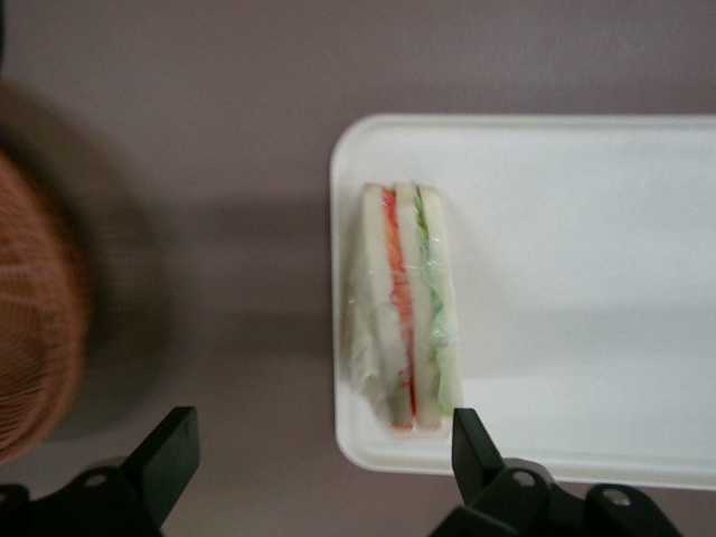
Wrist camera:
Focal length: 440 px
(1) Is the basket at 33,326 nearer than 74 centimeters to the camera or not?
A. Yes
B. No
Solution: A. Yes
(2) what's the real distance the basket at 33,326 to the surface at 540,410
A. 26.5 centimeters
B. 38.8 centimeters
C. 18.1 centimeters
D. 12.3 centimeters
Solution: B. 38.8 centimeters
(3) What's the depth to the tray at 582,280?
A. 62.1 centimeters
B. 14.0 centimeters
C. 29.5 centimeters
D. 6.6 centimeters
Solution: C. 29.5 centimeters
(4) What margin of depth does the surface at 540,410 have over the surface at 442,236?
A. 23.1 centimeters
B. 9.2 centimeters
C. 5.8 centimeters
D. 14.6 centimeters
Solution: C. 5.8 centimeters
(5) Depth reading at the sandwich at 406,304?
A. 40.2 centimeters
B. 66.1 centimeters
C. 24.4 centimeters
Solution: C. 24.4 centimeters
